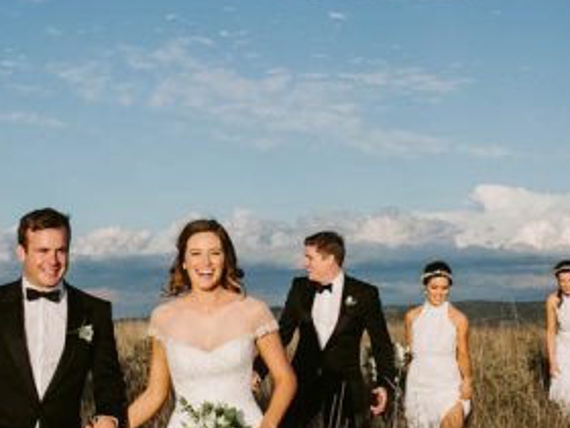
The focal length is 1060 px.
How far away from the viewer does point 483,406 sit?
12.3m

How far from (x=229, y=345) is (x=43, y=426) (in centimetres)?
102

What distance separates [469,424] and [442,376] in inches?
28.0

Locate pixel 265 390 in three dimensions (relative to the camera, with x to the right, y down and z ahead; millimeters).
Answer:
(-245, 2118, 12979)

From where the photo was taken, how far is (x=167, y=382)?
5.73 metres

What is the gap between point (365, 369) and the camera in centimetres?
1075

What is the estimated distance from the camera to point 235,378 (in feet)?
18.2

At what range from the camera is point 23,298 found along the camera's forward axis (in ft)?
17.9

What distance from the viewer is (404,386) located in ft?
35.6

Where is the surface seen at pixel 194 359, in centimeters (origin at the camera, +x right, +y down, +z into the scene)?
(-47, 75, 550)

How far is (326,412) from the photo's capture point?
901 cm

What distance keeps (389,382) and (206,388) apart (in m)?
4.00

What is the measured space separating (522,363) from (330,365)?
7503mm

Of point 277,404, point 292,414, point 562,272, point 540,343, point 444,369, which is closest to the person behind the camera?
point 277,404

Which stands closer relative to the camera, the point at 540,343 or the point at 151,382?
the point at 151,382

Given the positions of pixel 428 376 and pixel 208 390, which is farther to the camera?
pixel 428 376

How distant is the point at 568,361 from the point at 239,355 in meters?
8.12

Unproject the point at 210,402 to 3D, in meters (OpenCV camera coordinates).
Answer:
(-0.36, 0.89, 5.08)

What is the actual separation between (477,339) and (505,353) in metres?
2.62

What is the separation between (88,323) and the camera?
5.55 metres

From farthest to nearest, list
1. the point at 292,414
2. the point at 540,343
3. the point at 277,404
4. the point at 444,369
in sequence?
the point at 540,343 → the point at 444,369 → the point at 292,414 → the point at 277,404

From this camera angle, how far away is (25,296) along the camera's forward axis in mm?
5463

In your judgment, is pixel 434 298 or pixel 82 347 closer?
pixel 82 347
